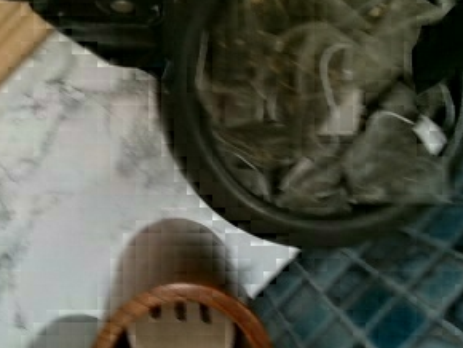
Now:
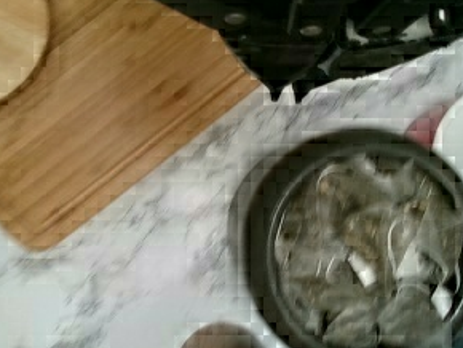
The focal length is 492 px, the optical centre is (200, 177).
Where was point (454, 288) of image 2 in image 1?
[443, 121]
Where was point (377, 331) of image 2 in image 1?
[345, 184]
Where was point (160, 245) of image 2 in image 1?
[78, 133]
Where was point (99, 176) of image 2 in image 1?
out of view
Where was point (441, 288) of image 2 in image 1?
[426, 121]
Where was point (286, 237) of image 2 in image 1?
[212, 74]
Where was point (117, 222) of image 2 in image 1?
[15, 109]
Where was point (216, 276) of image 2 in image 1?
[152, 166]
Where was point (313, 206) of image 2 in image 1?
[243, 26]
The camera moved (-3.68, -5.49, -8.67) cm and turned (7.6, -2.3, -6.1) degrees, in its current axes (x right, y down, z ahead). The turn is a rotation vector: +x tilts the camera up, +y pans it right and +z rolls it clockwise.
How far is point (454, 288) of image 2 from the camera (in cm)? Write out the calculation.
Match in image 1: (443, 121)
Lens distortion: small
With the camera's turn undone = (443, 121) rotated by (-7.6, 2.3, 6.1) degrees = (469, 214)
Disparity in y = 214 − 288 = -74 px
Pixels from centre = 214 − 177 = 37 px
Depth = (focal length × move down − pixels from centre × move ahead) ÷ disparity = (492 × (-5.49) − 37 × (-8.67)) ÷ (-74) = (-2701.08 − (-320.79)) ÷ (-74) = -2380.29 ÷ (-74) = 32.2 cm
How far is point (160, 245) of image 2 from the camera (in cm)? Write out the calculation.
Match in image 1: (78, 133)
Lens distortion: small
With the camera's turn undone = (78, 133) rotated by (-7.6, 2.3, 6.1) degrees = (101, 187)
Disparity in x = 101 − 160 = -59 px
Pixels from centre = 101 − 200 = -99 px
Depth = (focal length × move right − pixels from centre × move ahead) ÷ disparity = (492 × (-3.68) − (-99) × (-8.67)) ÷ (-59) = (-1810.56 − 858.33) ÷ (-59) = -2668.89 ÷ (-59) = 45.2 cm
